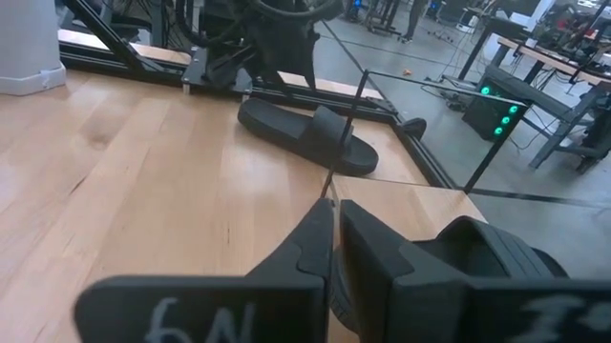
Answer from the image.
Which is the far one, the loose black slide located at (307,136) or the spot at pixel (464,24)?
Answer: spot at pixel (464,24)
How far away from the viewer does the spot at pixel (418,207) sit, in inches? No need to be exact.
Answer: 15
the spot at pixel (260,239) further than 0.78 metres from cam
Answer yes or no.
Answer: No
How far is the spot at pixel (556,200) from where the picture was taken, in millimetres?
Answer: 2343
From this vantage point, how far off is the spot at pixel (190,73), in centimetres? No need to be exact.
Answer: 56
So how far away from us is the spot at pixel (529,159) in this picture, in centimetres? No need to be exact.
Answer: 286
